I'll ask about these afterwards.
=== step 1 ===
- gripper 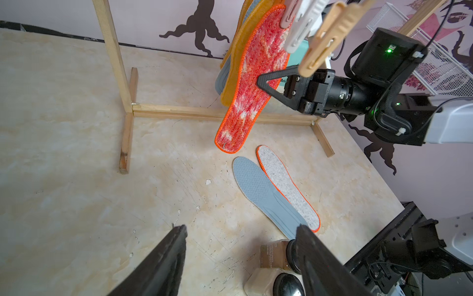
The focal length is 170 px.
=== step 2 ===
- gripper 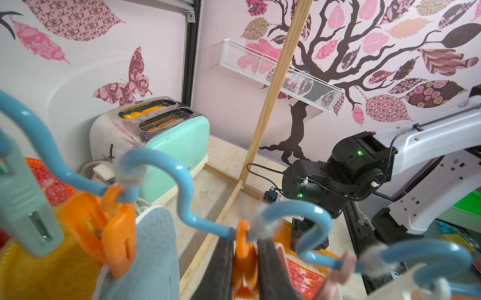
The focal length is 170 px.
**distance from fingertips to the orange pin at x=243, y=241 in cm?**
I estimate 1.8 centimeters.

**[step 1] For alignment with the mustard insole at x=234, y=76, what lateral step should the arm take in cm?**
Looks like 0.7 centimeters to the left.

